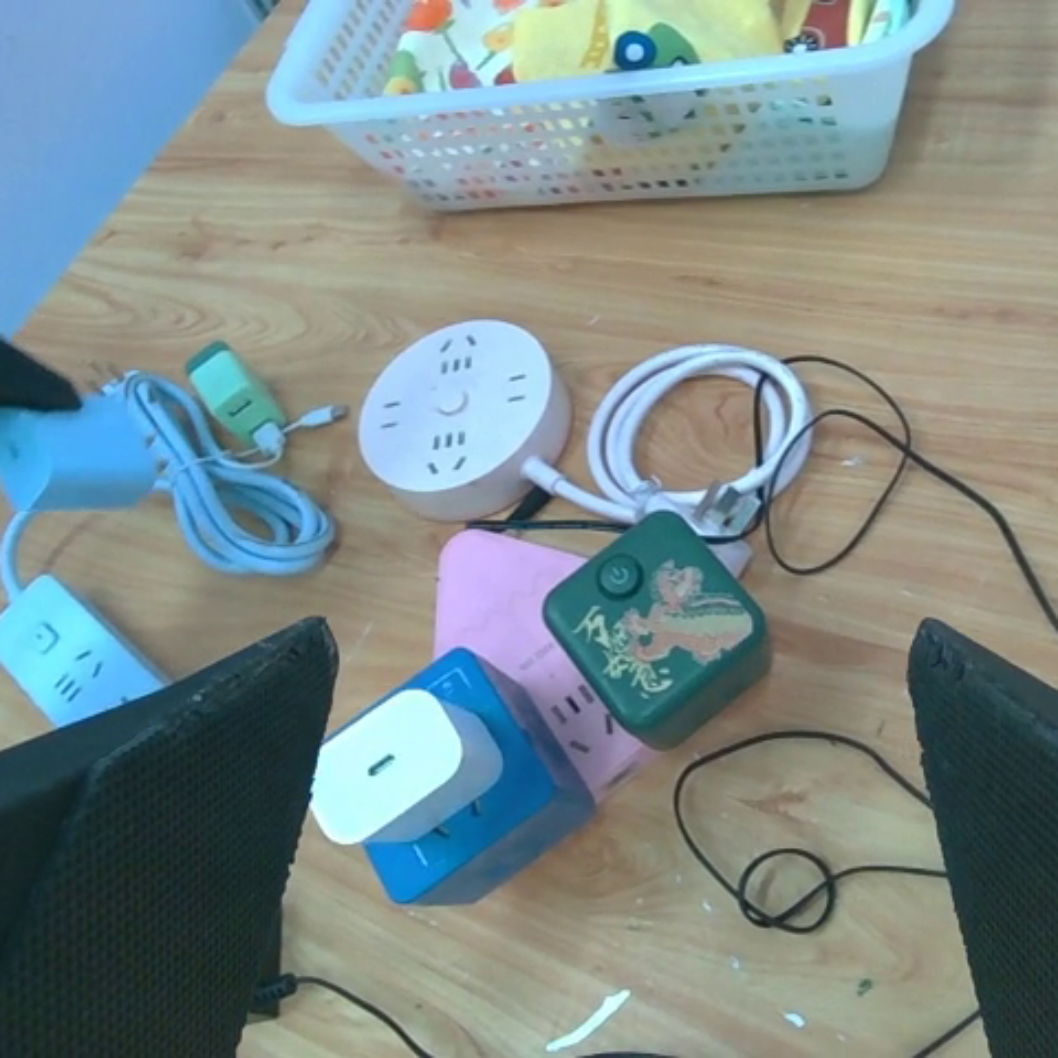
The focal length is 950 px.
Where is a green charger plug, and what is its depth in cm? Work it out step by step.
Pixel: (655, 622)
Edge pixels: (591, 686), (731, 574)
Apparent size = √((731 - 591)² + (686 - 574)²) = 179 px
True size ≈ 5.5 cm
Depth = focal length × true size / apparent size = 950 × 5.5 / 179 = 29.2 cm
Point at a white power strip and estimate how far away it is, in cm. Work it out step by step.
Pixel: (65, 655)
Edge pixels: (32, 699), (107, 624)
Apparent size = √((107 - 32)² + (699 - 624)²) = 106 px
True size ≈ 4.6 cm
Depth = focal length × true size / apparent size = 950 × 4.6 / 106 = 41.2 cm
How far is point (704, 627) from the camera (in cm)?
29.4
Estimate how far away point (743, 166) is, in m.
0.474
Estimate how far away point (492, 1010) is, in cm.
33.8
